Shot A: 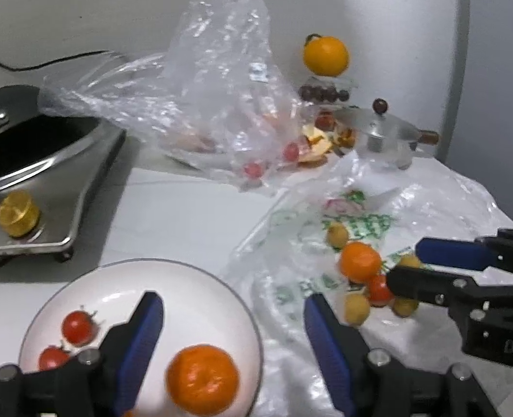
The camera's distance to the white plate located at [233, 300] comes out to 20.7 centimetres.
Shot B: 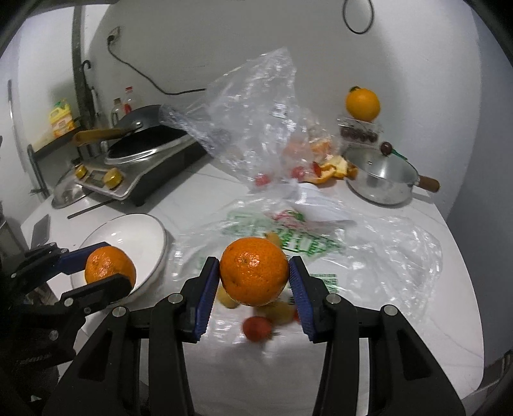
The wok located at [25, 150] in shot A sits 28.4 centimetres from the camera.
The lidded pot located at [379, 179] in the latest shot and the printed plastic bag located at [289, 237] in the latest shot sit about 19.7 centimetres from each other.
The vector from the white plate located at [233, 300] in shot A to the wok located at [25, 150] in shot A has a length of 31.8 centimetres.
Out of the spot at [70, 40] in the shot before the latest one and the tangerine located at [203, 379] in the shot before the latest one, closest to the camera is the tangerine located at [203, 379] in the shot before the latest one.
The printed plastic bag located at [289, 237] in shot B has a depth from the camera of 28.0 centimetres.
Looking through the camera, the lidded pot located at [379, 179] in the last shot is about 30.0 centimetres away.
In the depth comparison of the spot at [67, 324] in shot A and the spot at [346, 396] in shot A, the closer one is the spot at [346, 396] in shot A.
